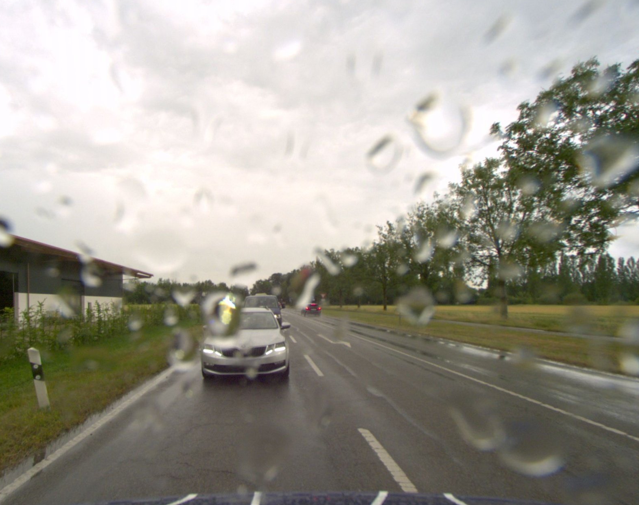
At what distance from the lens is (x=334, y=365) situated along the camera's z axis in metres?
9.24

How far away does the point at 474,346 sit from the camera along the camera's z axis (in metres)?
14.1

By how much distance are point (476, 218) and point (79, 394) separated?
1295 inches

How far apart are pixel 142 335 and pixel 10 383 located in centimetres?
1149

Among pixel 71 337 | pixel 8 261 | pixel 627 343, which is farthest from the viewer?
pixel 8 261

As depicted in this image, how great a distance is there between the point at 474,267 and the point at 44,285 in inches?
1658

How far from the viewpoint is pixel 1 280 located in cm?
5634

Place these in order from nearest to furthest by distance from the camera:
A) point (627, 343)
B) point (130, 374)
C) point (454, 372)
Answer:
point (130, 374)
point (454, 372)
point (627, 343)

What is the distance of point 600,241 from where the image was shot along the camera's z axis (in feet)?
70.6

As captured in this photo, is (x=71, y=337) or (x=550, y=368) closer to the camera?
(x=550, y=368)

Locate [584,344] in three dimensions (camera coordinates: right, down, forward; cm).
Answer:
(958, 355, 1515)

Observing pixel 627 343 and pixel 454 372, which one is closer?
pixel 454 372

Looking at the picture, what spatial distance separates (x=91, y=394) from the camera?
5.61 meters

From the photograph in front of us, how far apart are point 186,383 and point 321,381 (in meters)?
2.86

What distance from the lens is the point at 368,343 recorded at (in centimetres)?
1401

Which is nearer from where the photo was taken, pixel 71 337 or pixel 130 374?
pixel 130 374

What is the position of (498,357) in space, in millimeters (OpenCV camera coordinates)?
(5101, 3132, 11524)

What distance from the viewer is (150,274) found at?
6019 centimetres

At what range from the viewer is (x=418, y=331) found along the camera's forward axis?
21746 millimetres

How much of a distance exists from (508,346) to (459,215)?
16665 millimetres

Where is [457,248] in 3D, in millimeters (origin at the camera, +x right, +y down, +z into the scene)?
(11654, -74, 35392)

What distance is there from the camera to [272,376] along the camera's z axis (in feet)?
22.2

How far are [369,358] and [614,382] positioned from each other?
5131mm
